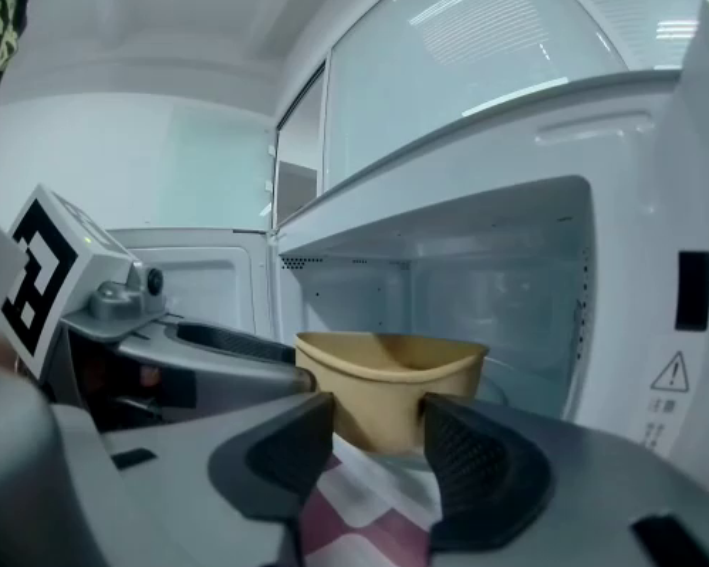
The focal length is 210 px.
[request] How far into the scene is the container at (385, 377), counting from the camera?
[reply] 4 inches
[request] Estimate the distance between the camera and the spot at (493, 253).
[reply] 12 inches
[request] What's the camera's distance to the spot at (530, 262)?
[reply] 10 inches
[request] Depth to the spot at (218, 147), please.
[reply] 57 inches
